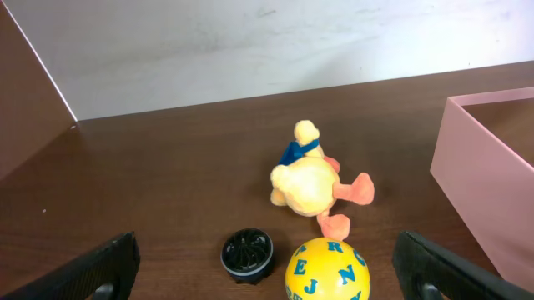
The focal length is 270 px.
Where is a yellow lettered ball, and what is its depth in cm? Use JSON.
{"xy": [327, 272], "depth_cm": 20.6}
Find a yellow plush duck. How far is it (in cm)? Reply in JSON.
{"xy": [309, 188], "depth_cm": 28.5}
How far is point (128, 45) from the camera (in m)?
0.58
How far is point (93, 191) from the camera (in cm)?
42.4
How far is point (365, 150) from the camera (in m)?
0.40
